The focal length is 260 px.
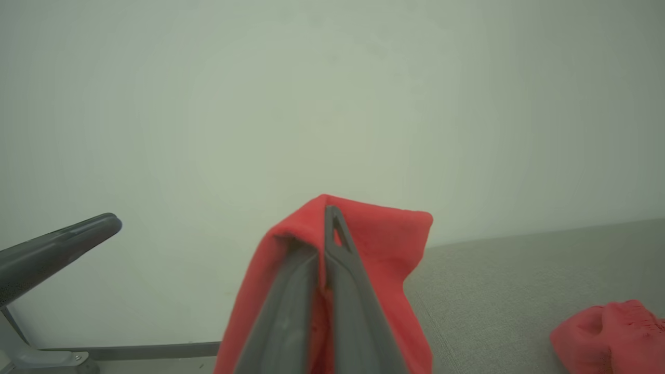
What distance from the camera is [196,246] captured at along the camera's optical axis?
62.1cm

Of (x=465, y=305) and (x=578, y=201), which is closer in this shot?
(x=465, y=305)

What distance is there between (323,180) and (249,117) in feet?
0.640

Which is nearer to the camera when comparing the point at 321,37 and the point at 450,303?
the point at 450,303

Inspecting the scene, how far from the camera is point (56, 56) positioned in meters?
0.452

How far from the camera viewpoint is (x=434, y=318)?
0.384 m

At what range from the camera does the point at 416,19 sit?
448mm

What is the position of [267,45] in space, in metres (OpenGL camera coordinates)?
(-0.120, 0.293, -0.459)

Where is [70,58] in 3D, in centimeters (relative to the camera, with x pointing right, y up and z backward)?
(-50.1, 28.5, -45.5)

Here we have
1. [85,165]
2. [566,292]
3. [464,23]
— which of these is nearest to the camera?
[566,292]

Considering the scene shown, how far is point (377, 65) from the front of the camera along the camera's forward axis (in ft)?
1.557

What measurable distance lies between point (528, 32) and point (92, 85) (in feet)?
2.737

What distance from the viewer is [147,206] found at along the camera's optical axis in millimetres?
583

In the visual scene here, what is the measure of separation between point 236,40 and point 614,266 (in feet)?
2.419

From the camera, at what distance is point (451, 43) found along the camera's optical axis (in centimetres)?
46.1

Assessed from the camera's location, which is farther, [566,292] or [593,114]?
[593,114]

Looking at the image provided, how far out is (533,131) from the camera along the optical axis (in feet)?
1.694

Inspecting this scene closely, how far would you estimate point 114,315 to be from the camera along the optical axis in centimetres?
68.9

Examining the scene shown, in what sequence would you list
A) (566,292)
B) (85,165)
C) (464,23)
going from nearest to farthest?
(566,292) → (464,23) → (85,165)

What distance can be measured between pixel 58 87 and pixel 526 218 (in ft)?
3.382

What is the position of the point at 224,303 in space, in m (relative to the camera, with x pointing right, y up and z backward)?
(-0.290, -0.254, -0.679)

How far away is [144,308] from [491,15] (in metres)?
1.039

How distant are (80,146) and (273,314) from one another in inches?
28.37
